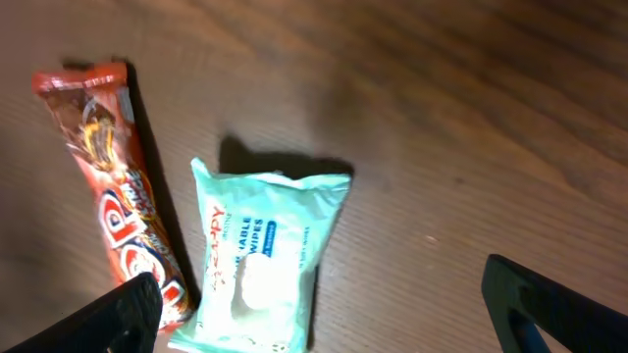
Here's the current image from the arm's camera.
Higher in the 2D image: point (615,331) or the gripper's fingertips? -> the gripper's fingertips
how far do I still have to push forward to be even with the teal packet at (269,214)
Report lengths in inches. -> 3
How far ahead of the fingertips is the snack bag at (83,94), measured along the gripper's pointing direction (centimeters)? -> 11
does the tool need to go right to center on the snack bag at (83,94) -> nope
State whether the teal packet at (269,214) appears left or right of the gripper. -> left
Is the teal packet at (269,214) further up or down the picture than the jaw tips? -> up
